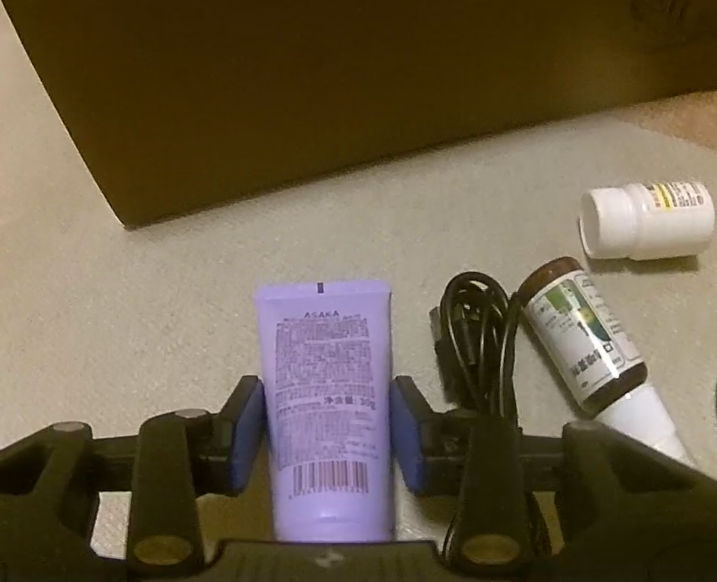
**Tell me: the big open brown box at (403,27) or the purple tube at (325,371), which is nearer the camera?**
purple tube

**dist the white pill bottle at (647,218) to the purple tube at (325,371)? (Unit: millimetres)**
119

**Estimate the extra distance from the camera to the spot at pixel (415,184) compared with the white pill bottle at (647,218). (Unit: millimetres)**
45

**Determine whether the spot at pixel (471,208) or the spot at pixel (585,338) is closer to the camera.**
spot at pixel (585,338)

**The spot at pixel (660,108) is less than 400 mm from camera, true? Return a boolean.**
True

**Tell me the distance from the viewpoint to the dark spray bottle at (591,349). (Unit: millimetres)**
153

